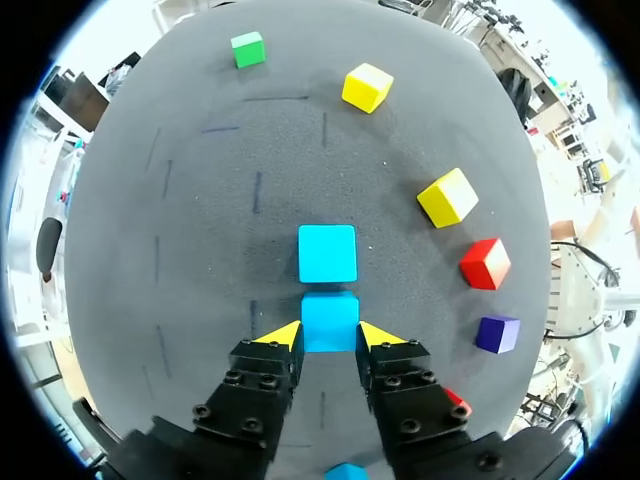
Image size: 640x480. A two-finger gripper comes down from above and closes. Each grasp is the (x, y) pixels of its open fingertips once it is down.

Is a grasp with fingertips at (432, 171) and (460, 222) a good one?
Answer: Yes

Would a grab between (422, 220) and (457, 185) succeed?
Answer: Yes

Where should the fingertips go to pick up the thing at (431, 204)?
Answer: [[423, 177], [460, 223]]

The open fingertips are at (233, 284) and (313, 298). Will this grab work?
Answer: No

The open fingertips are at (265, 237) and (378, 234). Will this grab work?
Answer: Yes

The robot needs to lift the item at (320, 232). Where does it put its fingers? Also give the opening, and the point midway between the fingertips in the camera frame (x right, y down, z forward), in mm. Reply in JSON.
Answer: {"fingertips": [[282, 256], [363, 254]], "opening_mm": 51, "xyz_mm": [-4, 7, 131]}

